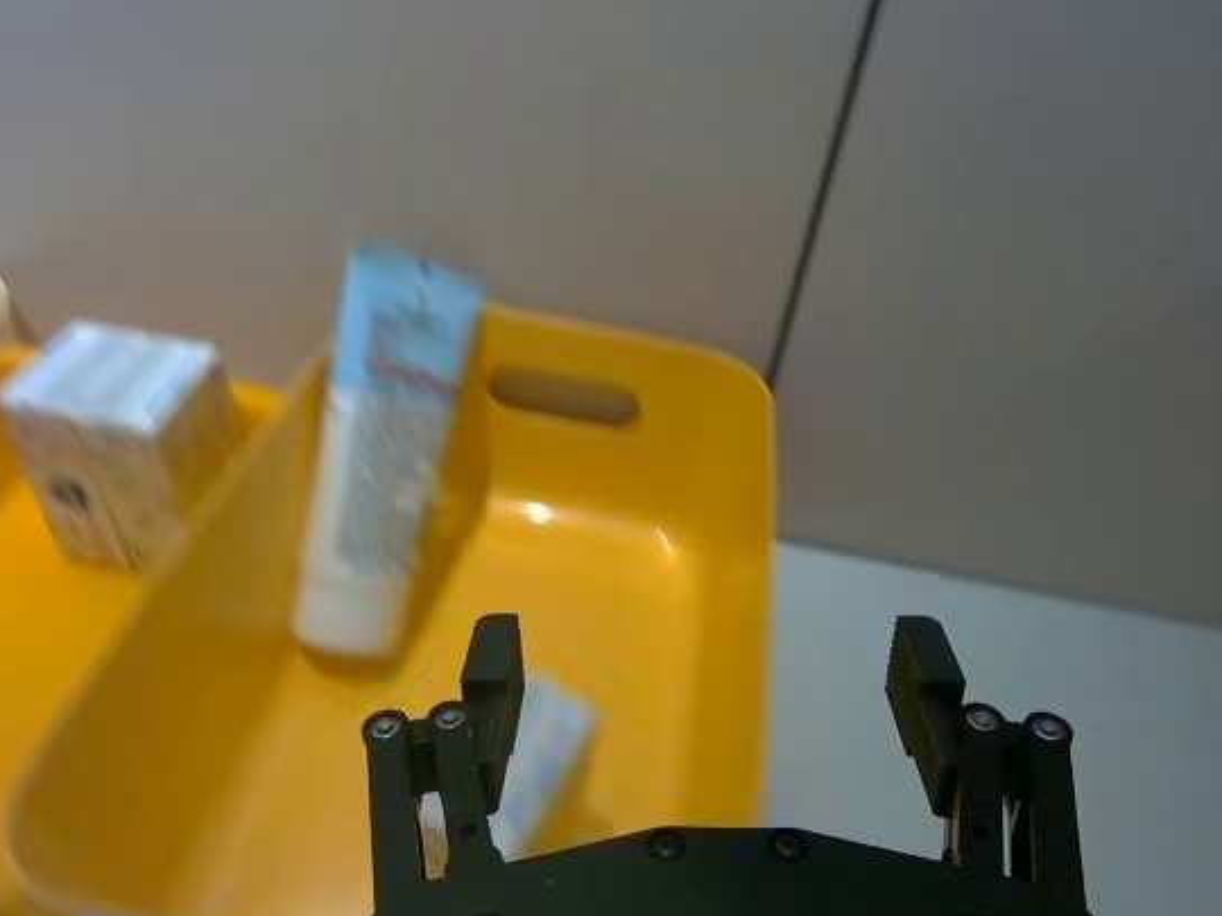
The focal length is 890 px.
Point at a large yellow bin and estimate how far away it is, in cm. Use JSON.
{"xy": [193, 806], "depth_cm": 32.9}
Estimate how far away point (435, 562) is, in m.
0.465
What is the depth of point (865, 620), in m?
0.484
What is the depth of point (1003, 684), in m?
0.464
